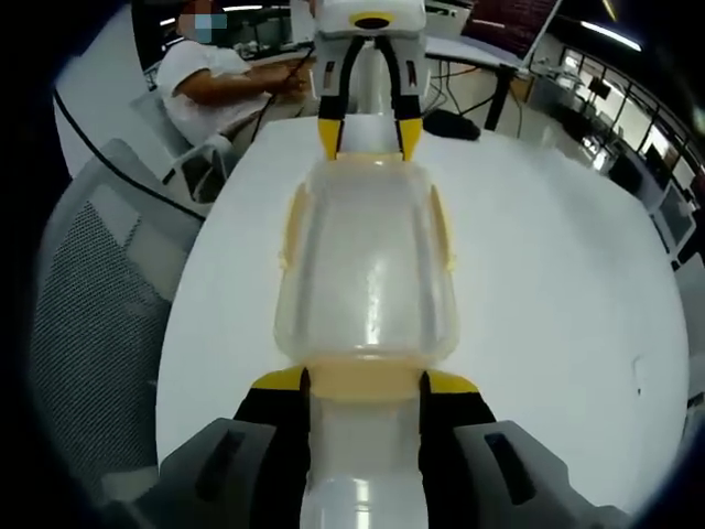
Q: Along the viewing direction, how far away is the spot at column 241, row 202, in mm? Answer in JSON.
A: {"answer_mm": 244}
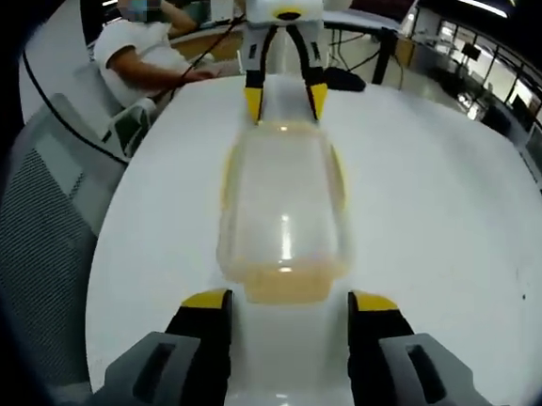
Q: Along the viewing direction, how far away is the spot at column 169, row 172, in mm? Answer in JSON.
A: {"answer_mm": 210}
